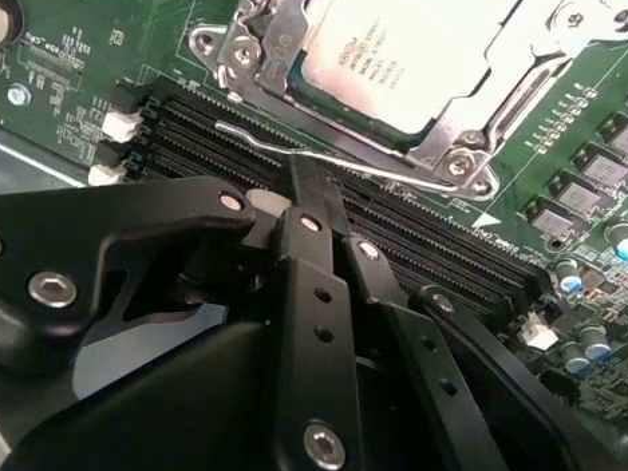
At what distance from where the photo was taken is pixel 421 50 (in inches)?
5.45

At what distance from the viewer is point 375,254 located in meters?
0.13

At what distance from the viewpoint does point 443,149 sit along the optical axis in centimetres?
15.5

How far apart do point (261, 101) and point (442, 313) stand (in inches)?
3.18

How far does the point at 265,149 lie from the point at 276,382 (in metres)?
0.11

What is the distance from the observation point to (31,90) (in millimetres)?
168

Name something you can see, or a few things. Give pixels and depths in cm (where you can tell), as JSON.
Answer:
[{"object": "cpu", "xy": [418, 31], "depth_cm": 13.6}, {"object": "green motherboard", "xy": [83, 18], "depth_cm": 15.2}, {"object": "thin wire lever", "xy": [285, 151]}]

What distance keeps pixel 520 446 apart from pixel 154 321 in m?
0.07

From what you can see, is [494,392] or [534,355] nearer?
[494,392]

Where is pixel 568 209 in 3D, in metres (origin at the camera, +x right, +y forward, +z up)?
(0.076, 0.165, 0.008)

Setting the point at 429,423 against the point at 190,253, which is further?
the point at 190,253

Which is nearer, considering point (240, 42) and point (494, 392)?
point (494, 392)

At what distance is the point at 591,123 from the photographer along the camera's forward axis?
0.501 ft

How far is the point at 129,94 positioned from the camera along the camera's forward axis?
14.7 centimetres

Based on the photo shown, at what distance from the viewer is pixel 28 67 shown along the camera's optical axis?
163 mm

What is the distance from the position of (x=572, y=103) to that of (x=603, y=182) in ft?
0.08

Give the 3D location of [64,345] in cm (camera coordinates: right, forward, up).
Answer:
(-3.3, 6.8, -1.5)

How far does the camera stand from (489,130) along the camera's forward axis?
0.15 meters
